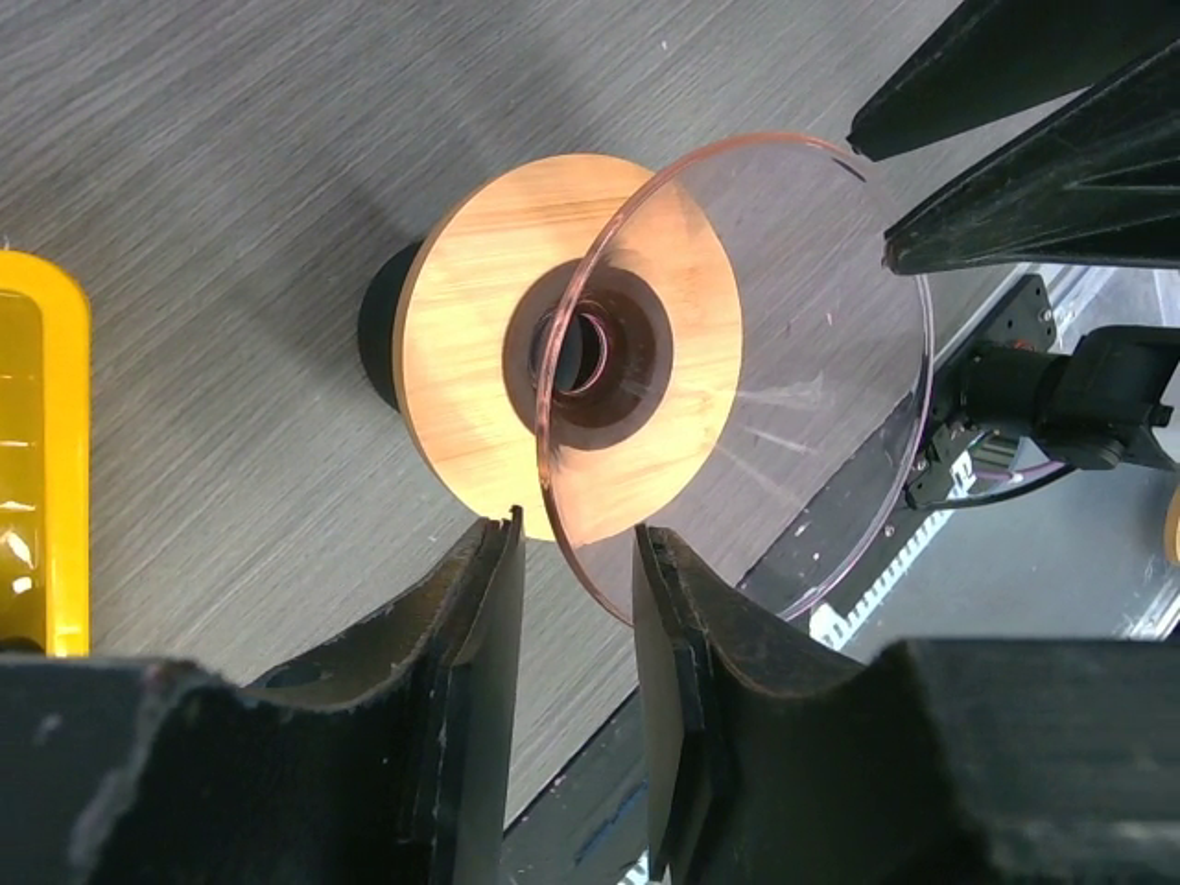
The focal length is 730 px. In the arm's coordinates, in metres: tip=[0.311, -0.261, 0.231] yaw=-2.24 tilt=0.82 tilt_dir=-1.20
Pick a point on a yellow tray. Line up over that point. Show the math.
Yellow tray: pixel (43, 303)
Spot straight below the gripper: (458, 466)
Gap right in the image ≈ -0.104 m
Gap up in the image ≈ 0.046 m
Image right, in the arm's axes = (cos(yaw), sin(yaw)) = (cos(-2.24), sin(-2.24)) = (-0.620, -0.784)
Image up, in the arm's axes = (-sin(yaw), cos(yaw)) = (0.784, -0.620)
Move = gap right · image right + gap up · image up = -0.104 · (-0.620, -0.784) + 0.046 · (0.784, -0.620) = (0.101, 0.053) m
Goal = tip + move = (0.311, -0.261) + (0.101, 0.053) = (0.412, -0.208) m
Distance to move = √(0.101² + 0.053²) = 0.114 m
Lined up to begin with (within 0.02 m)? 0.114 ≥ 0.02, so no
